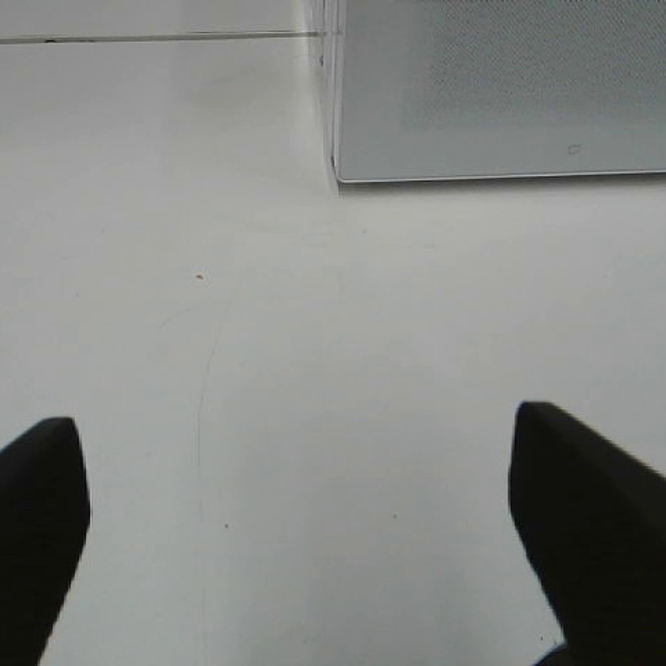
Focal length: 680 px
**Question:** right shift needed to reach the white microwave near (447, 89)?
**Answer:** Yes

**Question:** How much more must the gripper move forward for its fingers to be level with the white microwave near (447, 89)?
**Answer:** 38.6 cm ahead.

